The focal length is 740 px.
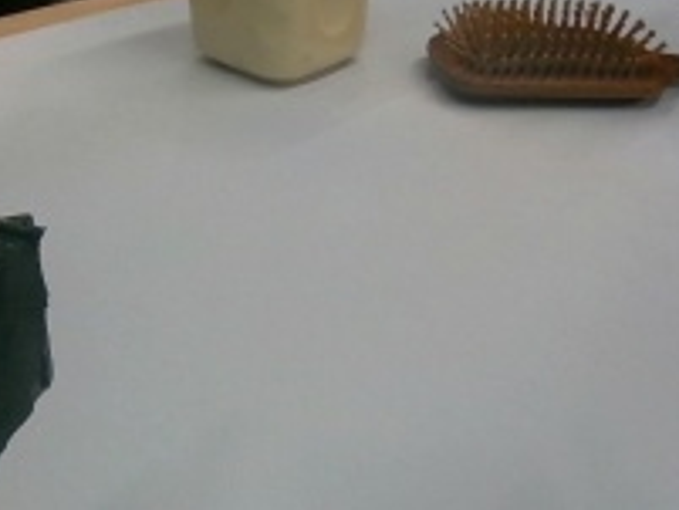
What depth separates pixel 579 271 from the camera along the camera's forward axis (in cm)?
27.3

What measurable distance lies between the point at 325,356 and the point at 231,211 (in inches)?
3.58

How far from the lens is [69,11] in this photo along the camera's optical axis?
54.9 cm

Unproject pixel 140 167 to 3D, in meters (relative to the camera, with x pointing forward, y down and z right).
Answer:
(0.324, -0.039, -0.088)

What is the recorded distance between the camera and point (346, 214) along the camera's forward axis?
300 mm

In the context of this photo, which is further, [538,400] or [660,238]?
[660,238]

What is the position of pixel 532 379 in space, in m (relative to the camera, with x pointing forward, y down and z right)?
(0.227, 0.038, 0.059)

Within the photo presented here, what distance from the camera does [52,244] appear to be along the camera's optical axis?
27.4 cm

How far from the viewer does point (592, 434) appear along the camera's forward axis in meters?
0.211

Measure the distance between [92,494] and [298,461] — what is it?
5.3cm

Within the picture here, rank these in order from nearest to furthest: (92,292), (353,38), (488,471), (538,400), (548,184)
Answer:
1. (488,471)
2. (538,400)
3. (92,292)
4. (548,184)
5. (353,38)

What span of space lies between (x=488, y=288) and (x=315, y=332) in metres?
0.066

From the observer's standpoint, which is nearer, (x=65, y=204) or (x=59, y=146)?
(x=65, y=204)

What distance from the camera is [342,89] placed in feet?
1.315

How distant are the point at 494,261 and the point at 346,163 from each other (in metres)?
0.092

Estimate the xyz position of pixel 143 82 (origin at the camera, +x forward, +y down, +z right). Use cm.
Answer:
(39.9, -9.5, -10.8)

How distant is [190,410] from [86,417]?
1.15 inches

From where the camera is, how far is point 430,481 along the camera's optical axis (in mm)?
196

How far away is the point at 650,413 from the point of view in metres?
0.219

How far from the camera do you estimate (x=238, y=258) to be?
0.273 m

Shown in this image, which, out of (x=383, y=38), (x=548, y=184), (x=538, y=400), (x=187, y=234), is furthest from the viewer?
(x=383, y=38)

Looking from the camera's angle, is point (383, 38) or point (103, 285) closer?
point (103, 285)

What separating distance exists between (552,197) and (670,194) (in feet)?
0.182
